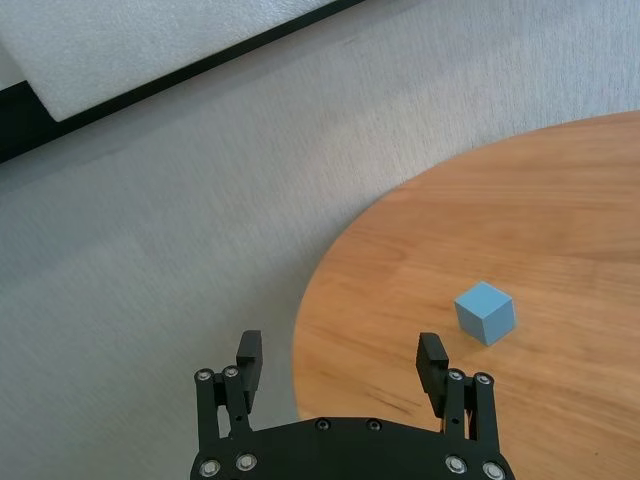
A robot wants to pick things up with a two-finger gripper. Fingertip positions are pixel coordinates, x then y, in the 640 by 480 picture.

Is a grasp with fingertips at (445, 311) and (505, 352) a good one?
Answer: Yes

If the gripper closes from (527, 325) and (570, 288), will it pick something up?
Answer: No

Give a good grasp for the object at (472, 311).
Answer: [[448, 329], [523, 310]]

